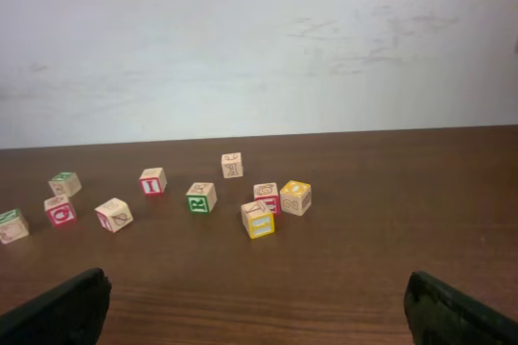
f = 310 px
the plain-looking pale block at (10,224) forward distance from tips along the gripper's axis ... 26.5 cm.
lateral correction for the plain-looking pale block at (10,224) ... Left.
